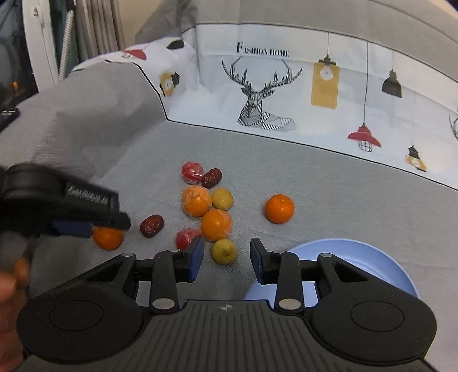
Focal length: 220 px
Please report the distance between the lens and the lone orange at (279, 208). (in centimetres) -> 25.1 centimetres
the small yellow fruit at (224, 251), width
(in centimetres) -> 2.8 centimetres
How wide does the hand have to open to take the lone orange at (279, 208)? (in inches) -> 1.5 inches
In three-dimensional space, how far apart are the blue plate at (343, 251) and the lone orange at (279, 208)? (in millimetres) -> 93 millimetres
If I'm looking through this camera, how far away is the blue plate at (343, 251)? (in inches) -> 8.0 inches
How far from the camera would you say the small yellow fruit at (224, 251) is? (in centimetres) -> 21.4 centimetres
